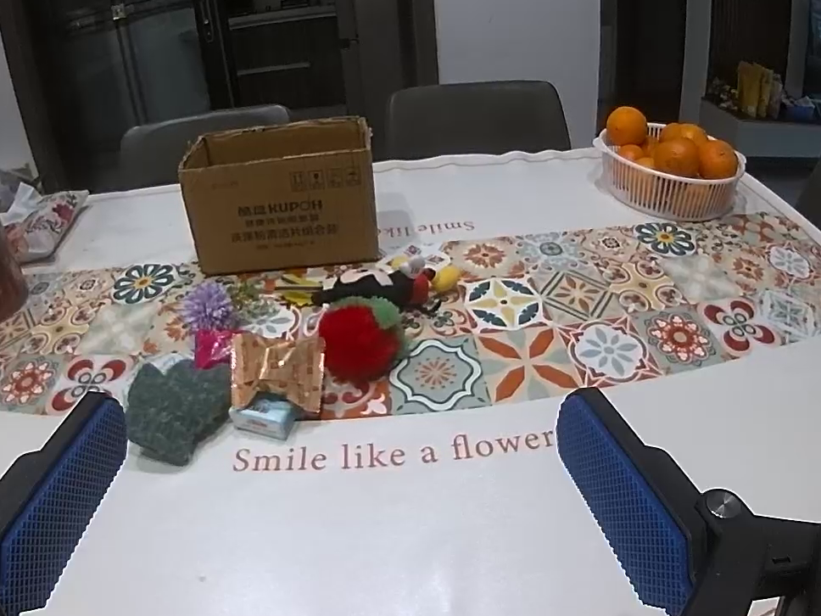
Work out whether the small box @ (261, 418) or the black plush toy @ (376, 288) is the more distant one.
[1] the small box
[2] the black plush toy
2
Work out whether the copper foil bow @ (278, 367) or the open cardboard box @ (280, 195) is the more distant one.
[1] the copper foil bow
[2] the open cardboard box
2
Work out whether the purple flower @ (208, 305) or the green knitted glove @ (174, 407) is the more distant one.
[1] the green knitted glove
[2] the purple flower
2
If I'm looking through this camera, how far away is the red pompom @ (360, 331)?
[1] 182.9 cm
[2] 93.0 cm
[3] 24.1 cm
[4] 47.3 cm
4
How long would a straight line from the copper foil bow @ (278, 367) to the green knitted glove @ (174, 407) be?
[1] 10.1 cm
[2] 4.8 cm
1
